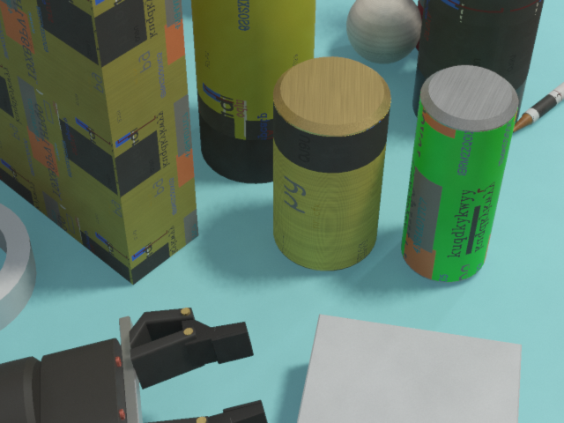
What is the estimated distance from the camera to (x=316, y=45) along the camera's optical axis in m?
0.839

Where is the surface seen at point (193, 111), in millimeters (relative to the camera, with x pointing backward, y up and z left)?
(-788, 71, 63)

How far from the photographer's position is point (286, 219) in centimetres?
66.4

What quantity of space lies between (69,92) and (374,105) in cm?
16.6

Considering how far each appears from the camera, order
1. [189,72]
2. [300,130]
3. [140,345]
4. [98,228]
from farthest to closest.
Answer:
[189,72] > [98,228] > [300,130] > [140,345]

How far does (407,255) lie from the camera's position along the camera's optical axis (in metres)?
0.680

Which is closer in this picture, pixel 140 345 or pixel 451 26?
pixel 140 345

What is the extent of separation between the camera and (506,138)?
60.1cm

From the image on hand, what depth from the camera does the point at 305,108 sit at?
1.993ft

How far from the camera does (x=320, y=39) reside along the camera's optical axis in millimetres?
844

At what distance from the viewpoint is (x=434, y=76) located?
0.608 m

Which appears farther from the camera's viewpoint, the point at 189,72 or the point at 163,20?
the point at 189,72

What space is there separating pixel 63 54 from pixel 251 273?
0.189m

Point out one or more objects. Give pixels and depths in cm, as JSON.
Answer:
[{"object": "can", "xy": [456, 171], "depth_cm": 60.7}]

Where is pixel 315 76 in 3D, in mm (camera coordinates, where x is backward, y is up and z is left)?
(-626, 76, -19)

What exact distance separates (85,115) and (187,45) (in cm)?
25.6

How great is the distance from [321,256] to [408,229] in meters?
0.055

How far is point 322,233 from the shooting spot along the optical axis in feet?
2.155
